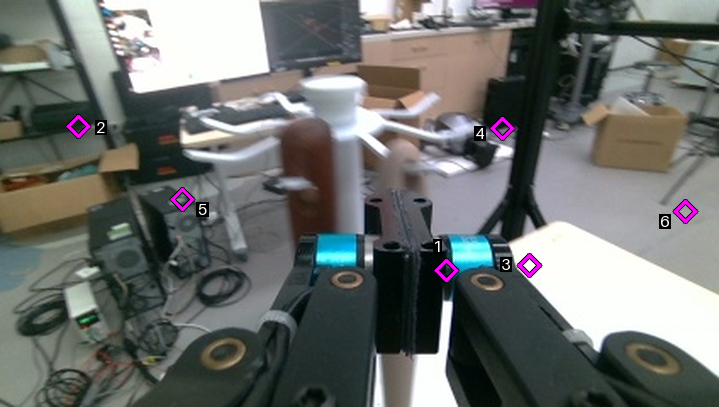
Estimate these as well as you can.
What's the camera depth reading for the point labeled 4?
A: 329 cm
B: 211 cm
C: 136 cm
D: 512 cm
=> A
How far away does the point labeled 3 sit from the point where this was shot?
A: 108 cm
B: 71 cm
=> B
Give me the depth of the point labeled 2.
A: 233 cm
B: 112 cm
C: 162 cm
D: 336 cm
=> A
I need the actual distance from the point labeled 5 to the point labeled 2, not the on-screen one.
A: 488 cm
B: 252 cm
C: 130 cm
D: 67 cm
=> C
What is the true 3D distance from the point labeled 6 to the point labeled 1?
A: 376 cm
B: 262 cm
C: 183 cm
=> B
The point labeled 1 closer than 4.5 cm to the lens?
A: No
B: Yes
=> A
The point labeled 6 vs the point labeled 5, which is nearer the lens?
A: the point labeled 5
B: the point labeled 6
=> A
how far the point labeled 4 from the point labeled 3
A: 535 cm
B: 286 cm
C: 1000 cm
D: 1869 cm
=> B
